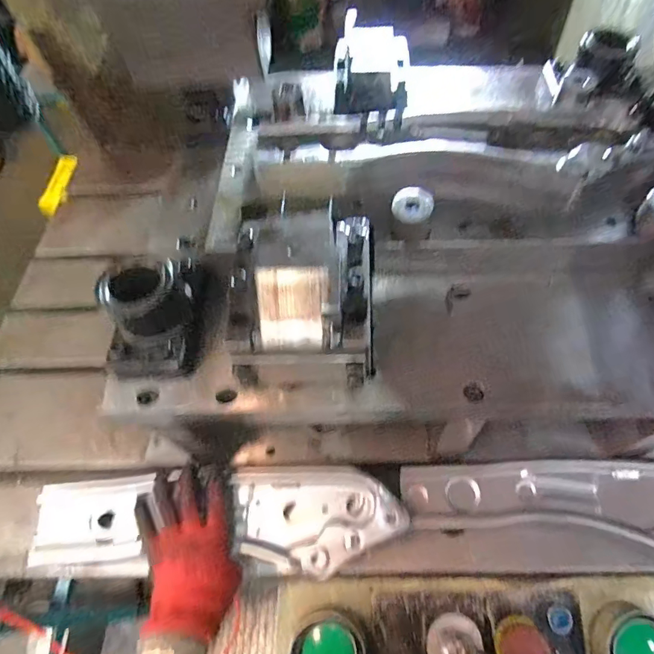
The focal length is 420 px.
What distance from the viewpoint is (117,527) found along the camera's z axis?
52.8 centimetres

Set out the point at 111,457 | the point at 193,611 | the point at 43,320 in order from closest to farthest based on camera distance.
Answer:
the point at 193,611 < the point at 111,457 < the point at 43,320

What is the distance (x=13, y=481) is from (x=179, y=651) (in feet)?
1.427

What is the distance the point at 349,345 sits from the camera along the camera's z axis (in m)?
0.368

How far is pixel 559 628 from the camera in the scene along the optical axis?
456mm

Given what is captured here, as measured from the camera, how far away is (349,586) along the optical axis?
51.4 centimetres

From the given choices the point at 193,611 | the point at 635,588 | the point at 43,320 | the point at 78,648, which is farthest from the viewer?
the point at 78,648

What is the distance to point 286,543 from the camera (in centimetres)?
48.9

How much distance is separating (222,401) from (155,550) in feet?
0.640

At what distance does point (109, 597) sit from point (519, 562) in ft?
3.035

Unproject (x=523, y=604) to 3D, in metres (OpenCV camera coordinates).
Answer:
(0.250, 0.352, 0.484)

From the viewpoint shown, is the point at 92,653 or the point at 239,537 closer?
the point at 239,537

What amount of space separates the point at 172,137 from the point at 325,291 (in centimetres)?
38.6

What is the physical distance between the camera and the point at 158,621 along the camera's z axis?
0.392 meters

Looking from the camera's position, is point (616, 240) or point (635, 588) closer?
point (616, 240)

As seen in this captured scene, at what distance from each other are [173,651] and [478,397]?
0.361 meters

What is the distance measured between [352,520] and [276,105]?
510 mm

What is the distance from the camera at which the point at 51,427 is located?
0.687m

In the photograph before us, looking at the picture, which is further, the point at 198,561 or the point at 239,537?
the point at 239,537

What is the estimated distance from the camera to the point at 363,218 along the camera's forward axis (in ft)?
1.426

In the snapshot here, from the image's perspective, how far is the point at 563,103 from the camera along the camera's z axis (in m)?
0.508

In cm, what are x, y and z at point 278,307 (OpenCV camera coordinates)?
(-3.9, -1.5, 36.9)

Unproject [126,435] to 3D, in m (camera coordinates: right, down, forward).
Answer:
(-0.297, 0.166, 0.648)
